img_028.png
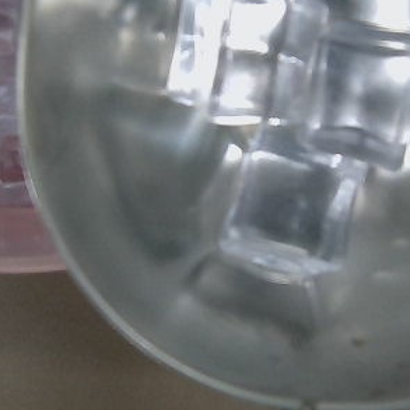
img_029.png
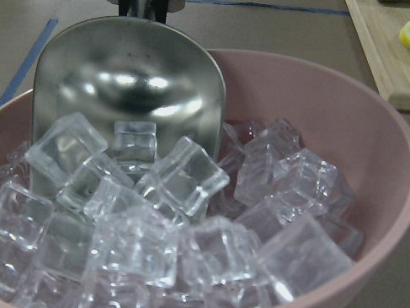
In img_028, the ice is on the right.
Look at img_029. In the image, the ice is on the left.
